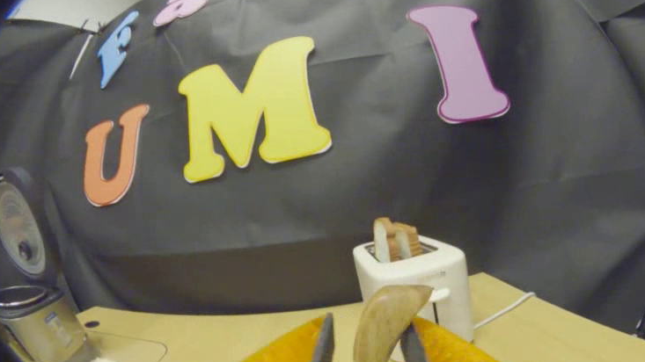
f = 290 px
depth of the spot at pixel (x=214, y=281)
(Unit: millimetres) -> 595 mm
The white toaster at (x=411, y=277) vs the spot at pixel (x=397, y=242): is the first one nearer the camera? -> yes
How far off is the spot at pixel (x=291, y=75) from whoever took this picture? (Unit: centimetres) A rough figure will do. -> 57 cm
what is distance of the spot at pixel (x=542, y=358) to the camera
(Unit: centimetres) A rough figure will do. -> 20 cm
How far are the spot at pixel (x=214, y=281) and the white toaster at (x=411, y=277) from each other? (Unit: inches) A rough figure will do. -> 19 in
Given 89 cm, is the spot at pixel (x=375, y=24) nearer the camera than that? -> yes
